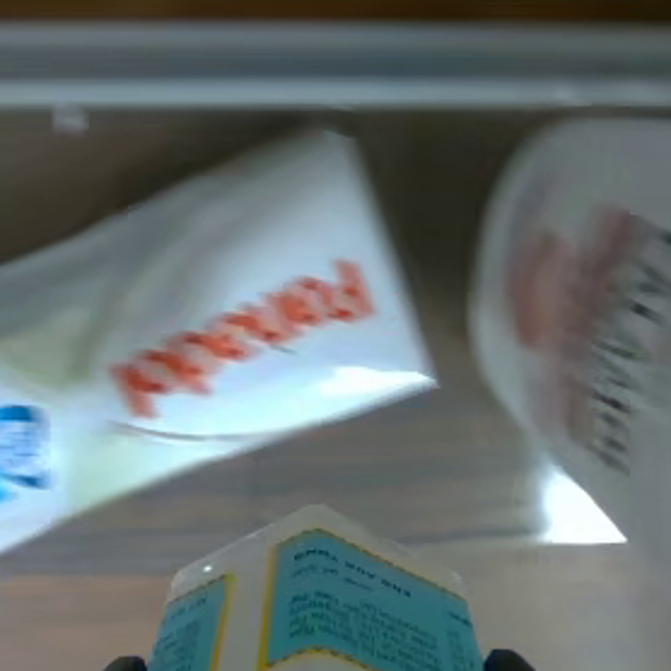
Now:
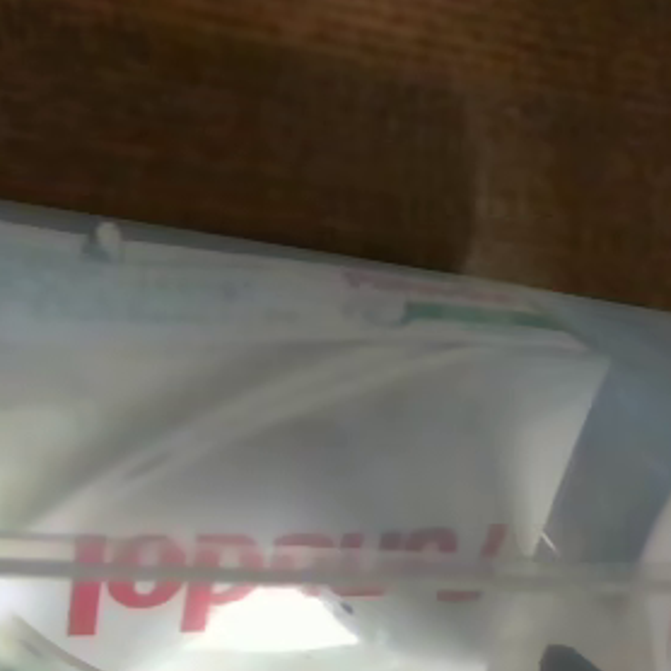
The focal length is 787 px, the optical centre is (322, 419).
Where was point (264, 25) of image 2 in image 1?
out of view
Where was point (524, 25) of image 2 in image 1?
out of view
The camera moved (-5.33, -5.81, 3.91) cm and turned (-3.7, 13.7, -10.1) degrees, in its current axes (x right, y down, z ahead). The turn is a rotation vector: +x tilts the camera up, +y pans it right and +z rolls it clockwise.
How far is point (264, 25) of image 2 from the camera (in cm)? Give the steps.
In image 1: out of view, so can't triangulate
Depth ≈ 8.8 cm
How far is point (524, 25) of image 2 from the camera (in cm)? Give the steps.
In image 1: out of view, so can't triangulate
Depth ≈ 9.5 cm
